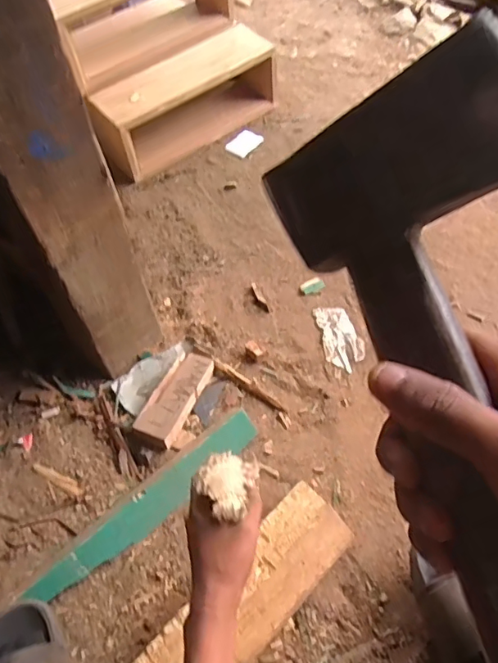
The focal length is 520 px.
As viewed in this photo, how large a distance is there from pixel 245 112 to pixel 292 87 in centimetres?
15.3

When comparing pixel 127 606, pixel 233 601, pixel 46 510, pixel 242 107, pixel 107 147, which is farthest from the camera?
pixel 242 107

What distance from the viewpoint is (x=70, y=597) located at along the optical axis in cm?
67.3

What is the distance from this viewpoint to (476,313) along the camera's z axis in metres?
0.897

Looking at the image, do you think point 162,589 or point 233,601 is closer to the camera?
point 233,601

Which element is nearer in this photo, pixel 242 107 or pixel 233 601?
pixel 233 601

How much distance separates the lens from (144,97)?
1.068 metres

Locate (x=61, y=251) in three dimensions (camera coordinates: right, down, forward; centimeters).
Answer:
(-22.3, -9.5, 62.2)

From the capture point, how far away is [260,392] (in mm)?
834

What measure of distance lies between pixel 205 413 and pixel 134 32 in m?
0.952

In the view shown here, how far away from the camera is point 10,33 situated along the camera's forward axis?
1.453 feet

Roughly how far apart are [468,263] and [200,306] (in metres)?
0.493

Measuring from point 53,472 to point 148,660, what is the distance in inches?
11.80

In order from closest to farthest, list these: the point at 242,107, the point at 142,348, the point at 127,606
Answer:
the point at 127,606
the point at 142,348
the point at 242,107

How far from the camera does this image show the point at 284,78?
1.346 meters

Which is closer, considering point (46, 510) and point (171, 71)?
point (46, 510)

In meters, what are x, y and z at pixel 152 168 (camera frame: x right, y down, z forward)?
(-0.214, -0.363, 1.164)

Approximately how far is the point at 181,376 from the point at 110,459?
0.538 feet

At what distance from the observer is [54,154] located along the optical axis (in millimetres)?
538

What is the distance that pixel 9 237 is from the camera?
0.765 meters

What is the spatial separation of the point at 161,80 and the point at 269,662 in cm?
106.4

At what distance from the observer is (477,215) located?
102.0cm

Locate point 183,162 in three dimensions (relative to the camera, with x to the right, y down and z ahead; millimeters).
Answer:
(-149, -382, 1185)
